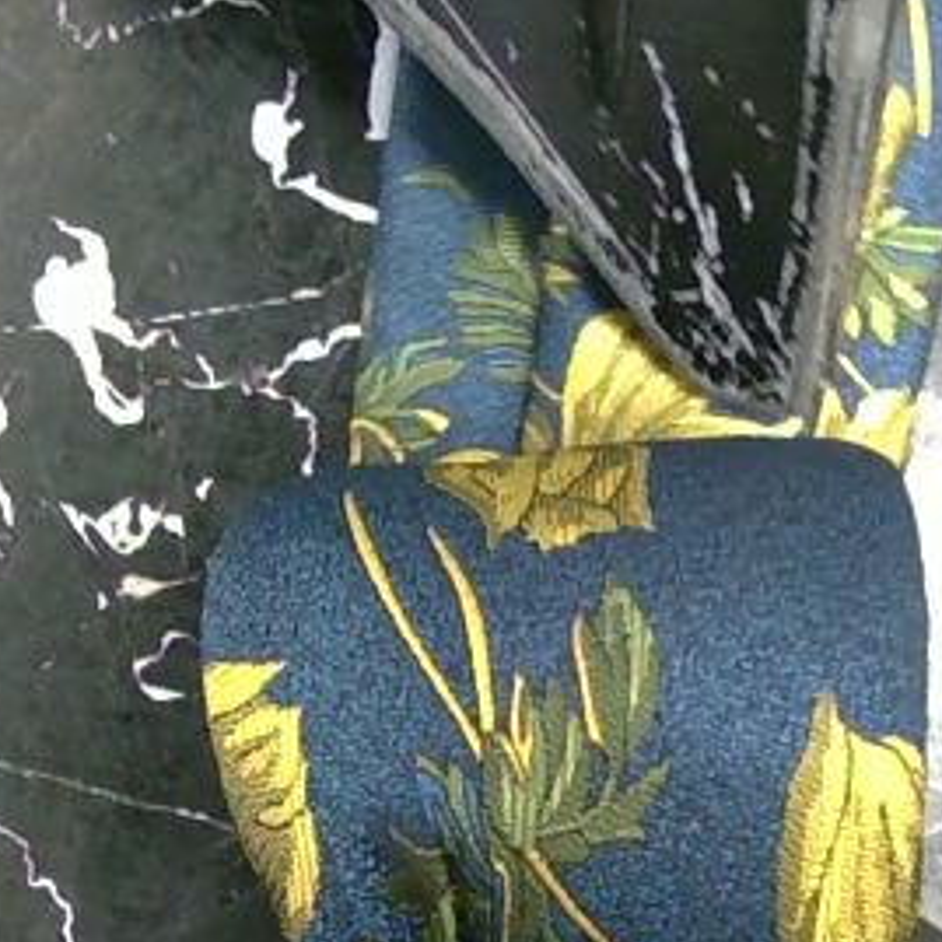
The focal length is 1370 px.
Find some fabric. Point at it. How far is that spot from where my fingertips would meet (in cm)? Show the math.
Where the fingertips would meet: at (603, 828), depth ≈ 14.9 cm
Fabric: at (565, 691), depth ≈ 9.1 cm
Ahead = object depth − fingertip depth = 9.1 − 14.9 = -5.8 cm
Right of the fingertips ≈ -0.2 cm
Down from the fingertips ≈ -1.7 cm
Total distance = √(ahead² + right² + down²) = √((-5.8)² + (-0.2)² + (-1.7)²) = 6.0 cm
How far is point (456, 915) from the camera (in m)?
0.091
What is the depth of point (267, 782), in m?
0.091
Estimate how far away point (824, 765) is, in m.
0.091
